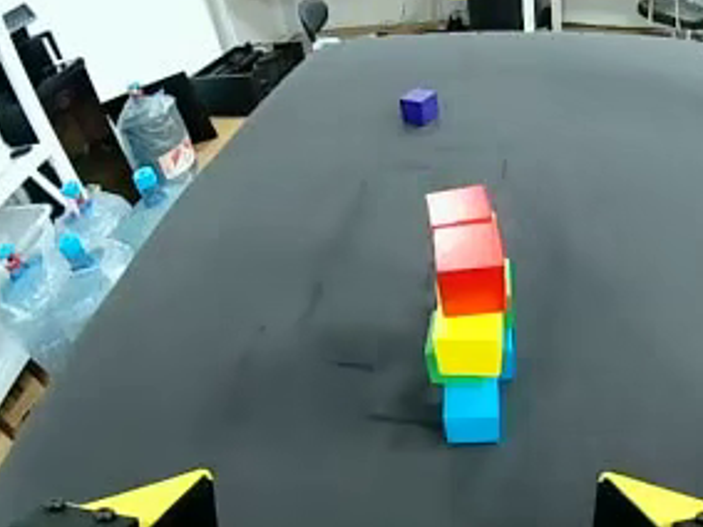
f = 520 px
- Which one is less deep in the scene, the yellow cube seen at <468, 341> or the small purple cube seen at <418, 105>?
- The yellow cube is nearer the lens.
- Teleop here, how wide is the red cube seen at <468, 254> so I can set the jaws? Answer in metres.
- The red cube seen at <468, 254>: about 0.028 metres.
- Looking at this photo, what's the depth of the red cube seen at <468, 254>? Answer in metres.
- Roughly 0.231 metres from the viewpoint.
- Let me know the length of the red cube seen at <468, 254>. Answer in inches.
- My estimate is 1.6 inches.
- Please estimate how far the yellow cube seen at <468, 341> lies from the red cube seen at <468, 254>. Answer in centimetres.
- ~4.1 centimetres
